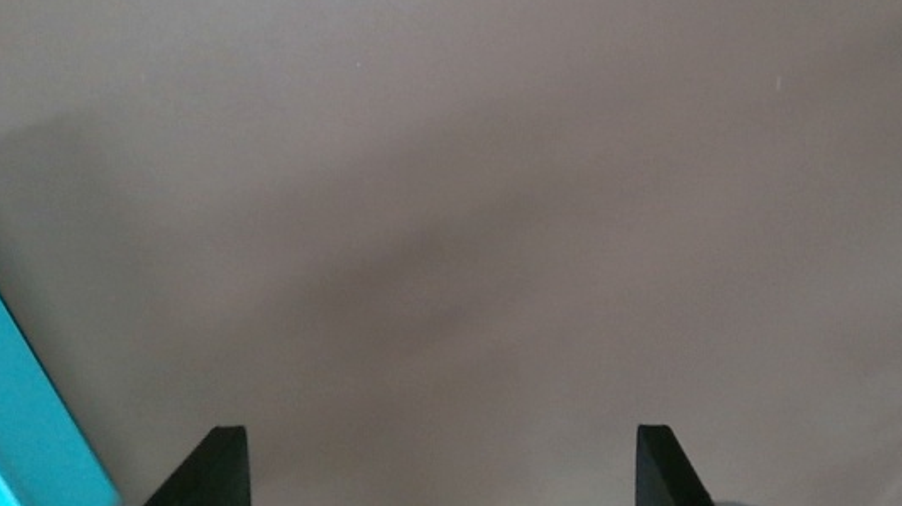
- With 20 centimetres more along my pointing direction, would I still be short of the bin seen at (7, 435)?
1. Yes 2. No
- 1
- gripper has to go right for the bin seen at (7, 435)?
1. Yes 2. No
- 2
